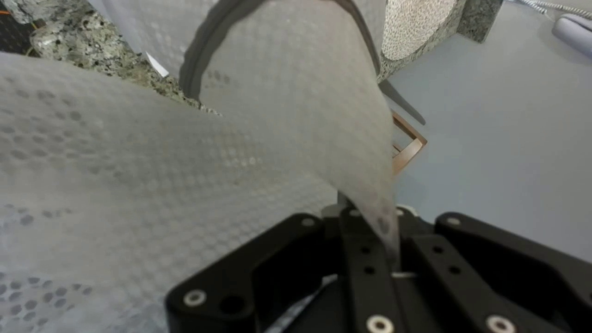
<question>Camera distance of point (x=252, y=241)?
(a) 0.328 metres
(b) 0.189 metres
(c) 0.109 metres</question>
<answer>c</answer>
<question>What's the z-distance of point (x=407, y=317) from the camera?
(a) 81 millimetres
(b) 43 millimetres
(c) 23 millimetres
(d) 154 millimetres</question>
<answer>a</answer>
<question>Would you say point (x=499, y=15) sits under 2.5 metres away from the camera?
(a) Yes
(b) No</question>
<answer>a</answer>
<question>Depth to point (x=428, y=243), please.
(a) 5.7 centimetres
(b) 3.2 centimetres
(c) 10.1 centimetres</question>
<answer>c</answer>
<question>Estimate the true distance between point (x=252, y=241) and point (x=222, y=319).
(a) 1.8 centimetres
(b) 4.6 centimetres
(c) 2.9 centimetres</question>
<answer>c</answer>
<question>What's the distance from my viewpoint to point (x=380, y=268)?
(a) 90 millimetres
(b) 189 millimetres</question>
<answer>a</answer>
